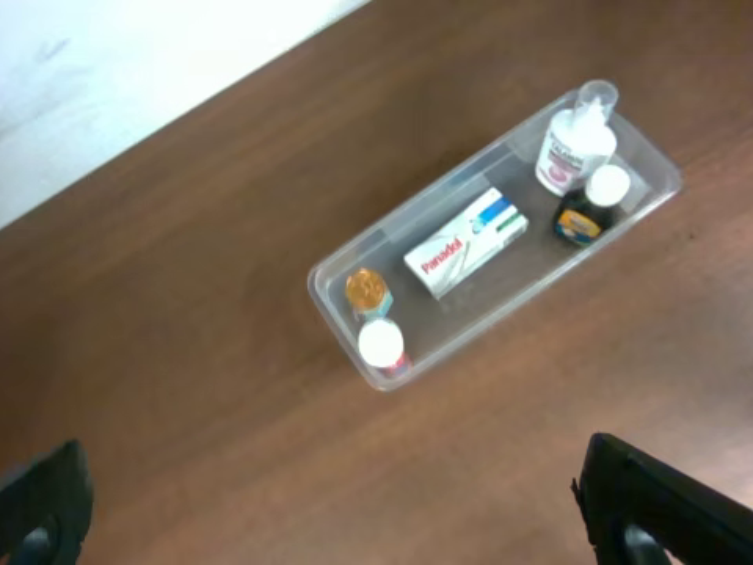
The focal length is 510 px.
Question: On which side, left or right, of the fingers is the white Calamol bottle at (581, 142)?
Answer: right

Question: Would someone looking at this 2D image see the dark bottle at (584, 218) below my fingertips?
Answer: no

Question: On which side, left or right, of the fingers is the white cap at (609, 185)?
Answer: right

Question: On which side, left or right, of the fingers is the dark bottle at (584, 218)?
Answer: right

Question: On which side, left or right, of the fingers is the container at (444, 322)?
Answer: right

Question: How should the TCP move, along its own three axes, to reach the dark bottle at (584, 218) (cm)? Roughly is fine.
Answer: 22 right; 8 down; 38 forward

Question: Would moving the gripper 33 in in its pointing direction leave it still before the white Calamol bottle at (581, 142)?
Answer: no

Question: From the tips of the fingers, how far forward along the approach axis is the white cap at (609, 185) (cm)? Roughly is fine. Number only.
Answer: 34

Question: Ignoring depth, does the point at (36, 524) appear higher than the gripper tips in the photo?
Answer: no

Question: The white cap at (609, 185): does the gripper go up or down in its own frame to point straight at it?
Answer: down

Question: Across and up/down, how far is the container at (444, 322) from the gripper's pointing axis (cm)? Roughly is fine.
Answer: 11 right; 20 down

